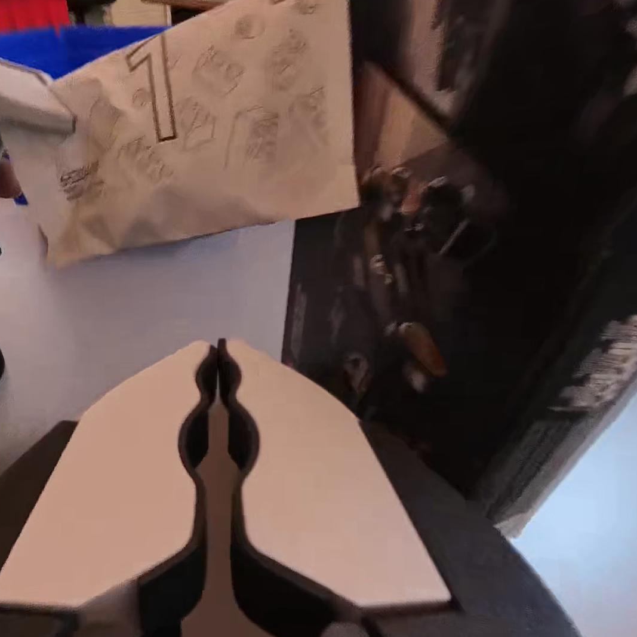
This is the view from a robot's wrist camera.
- What depth does the camera see point (40, 617) at? [millimeters]
- 52 mm
- What depth would a depth sensor at the camera report for point (464, 403)? [millimeters]
- 164 mm
- Please tell me whether point (421, 336) or point (144, 334) is farther from the camera.
- Point (144, 334)
- Do you think point (169, 528) or point (482, 505) is closer to the camera?
- Point (169, 528)
- Depth reading at point (395, 337)? [millimeters]
- 191 mm
- Measure point (40, 617) to point (395, 337), straight line. [millimeters]
- 155 mm
